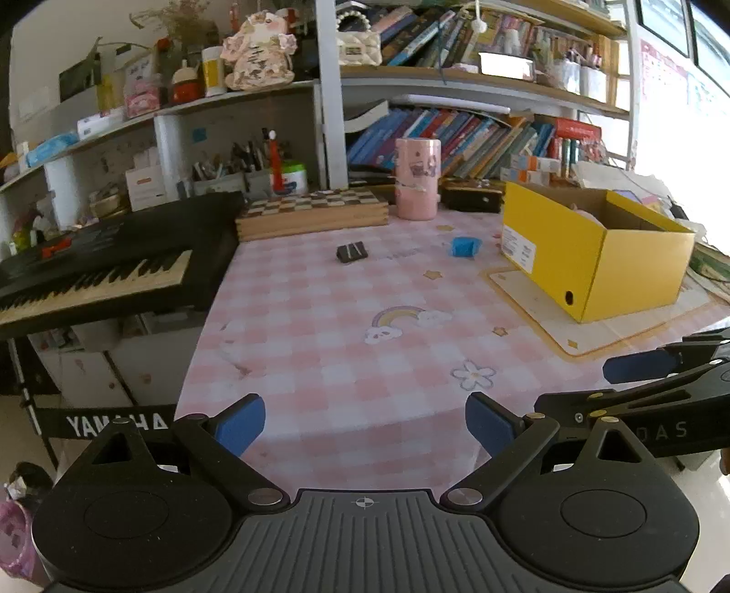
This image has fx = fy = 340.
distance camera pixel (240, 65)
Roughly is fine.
53cm
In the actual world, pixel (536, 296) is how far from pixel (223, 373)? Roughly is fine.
38cm
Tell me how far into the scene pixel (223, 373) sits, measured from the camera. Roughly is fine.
31cm
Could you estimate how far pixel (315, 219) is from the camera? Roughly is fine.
61cm
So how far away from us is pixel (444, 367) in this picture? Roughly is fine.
30cm
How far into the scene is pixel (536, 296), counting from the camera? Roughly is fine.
40cm
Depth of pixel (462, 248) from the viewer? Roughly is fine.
50cm
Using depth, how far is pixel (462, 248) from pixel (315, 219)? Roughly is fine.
27cm
